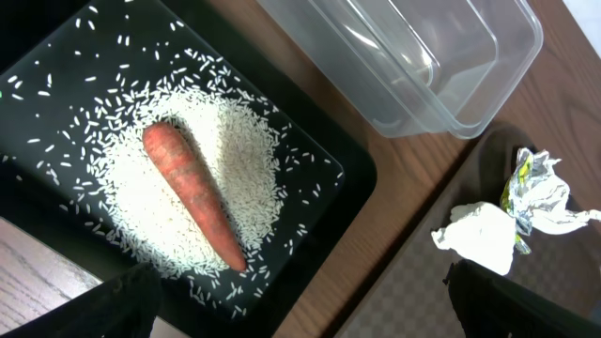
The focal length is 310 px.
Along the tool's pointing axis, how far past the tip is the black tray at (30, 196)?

0.108m

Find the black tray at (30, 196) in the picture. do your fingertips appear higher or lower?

Lower

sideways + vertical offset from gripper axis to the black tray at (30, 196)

Left 0.187m, then down 0.036m

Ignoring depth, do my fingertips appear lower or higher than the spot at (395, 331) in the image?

Higher

